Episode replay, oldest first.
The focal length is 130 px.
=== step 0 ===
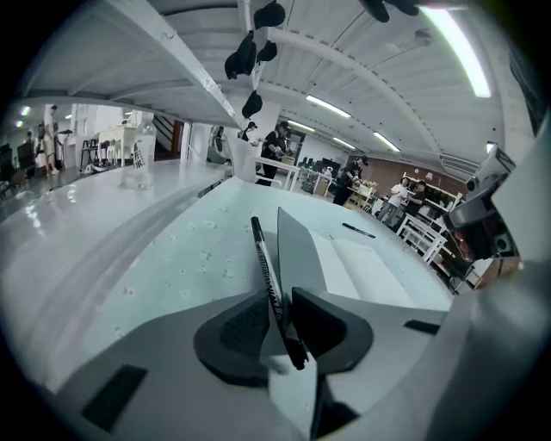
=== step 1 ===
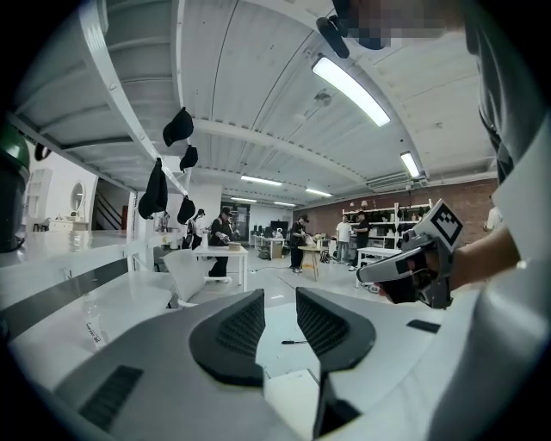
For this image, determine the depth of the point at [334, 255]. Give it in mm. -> 4764 mm
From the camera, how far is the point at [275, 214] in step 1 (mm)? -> 5183 mm
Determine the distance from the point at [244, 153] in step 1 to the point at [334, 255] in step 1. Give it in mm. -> 4650 mm
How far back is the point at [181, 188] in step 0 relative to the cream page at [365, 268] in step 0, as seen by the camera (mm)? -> 148 mm
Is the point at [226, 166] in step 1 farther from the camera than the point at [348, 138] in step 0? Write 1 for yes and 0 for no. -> 0
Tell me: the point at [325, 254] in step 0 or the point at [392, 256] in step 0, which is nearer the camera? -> the point at [325, 254] in step 0
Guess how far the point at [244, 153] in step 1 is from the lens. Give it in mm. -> 2911 mm
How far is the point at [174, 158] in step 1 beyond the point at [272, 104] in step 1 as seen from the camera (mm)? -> 1476 mm
